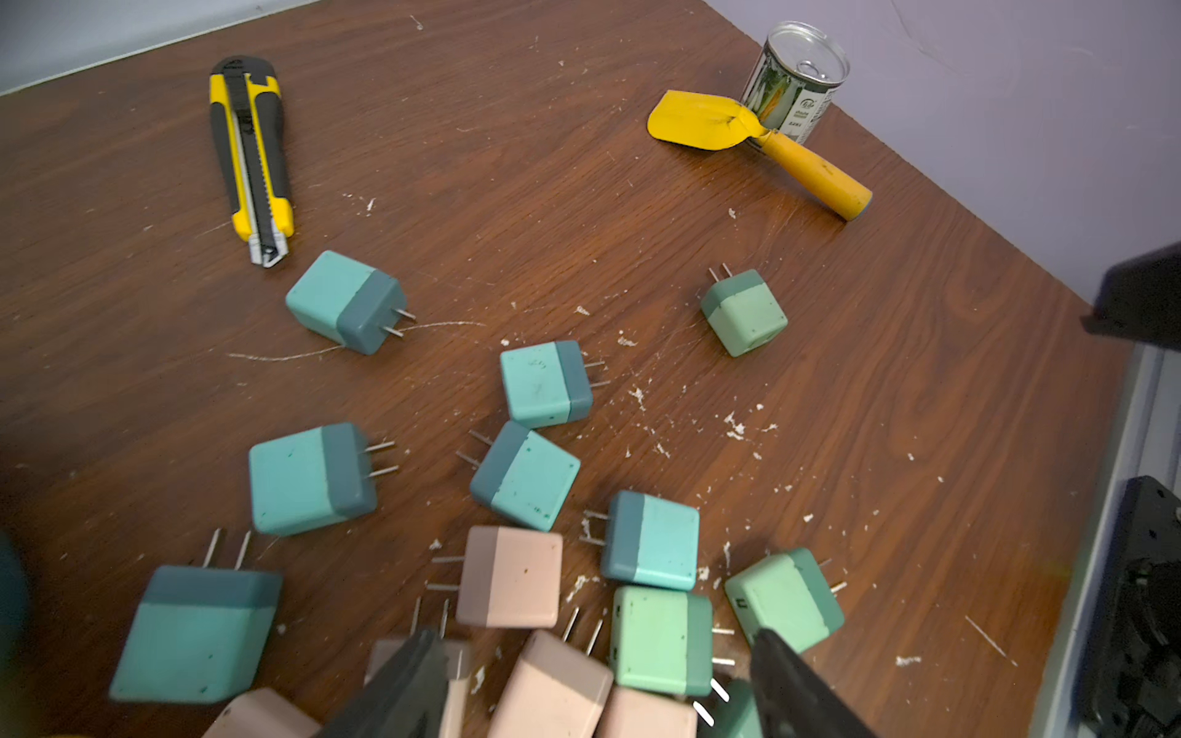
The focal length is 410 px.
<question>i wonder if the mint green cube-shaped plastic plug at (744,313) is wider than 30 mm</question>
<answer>Yes.</answer>
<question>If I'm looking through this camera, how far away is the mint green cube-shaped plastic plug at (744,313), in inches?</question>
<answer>Its depth is about 10.9 in.</answer>
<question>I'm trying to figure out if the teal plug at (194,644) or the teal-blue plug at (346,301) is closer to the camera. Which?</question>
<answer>The teal plug sits closer.</answer>
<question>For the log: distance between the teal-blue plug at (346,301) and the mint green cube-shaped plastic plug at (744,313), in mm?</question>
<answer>About 241 mm.</answer>
